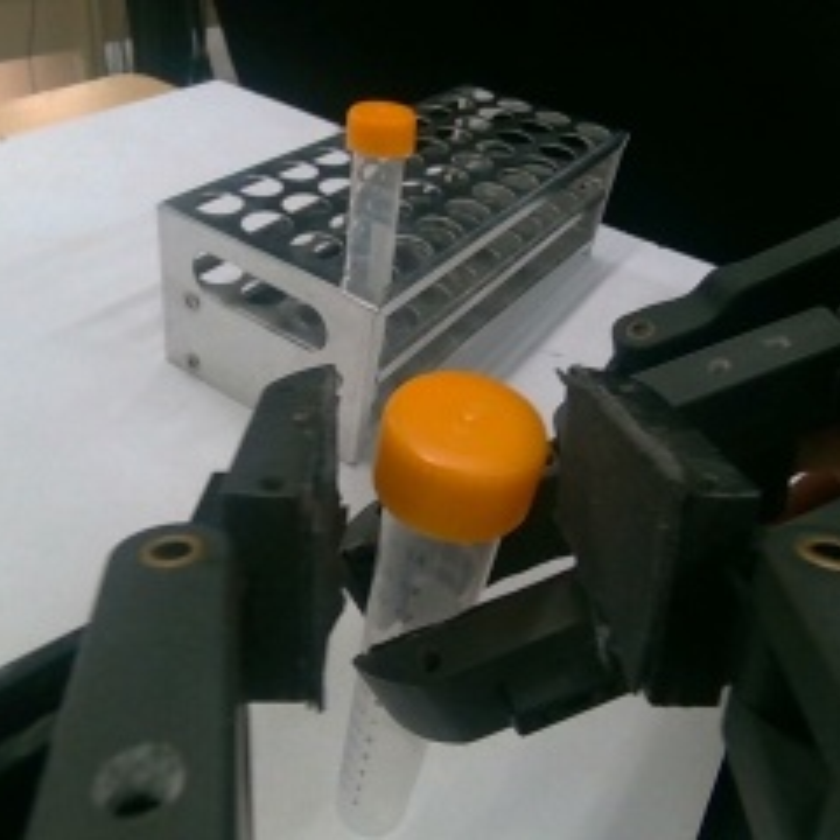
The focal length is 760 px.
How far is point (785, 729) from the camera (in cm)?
7.1
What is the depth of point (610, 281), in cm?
43.5
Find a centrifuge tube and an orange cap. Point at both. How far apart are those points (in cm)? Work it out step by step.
Centrifuge tube: at (383, 120), depth ≈ 22.8 cm
Orange cap: at (463, 446), depth ≈ 9.1 cm
Offset across the image ≈ 9.4 cm
Depth offset = 22.8 − 9.1 = 13.7 cm
Distance = √(offset across the image² + depth offset²) = √(9.4² + 13.7²) = 16.6 cm
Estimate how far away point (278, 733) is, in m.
0.214
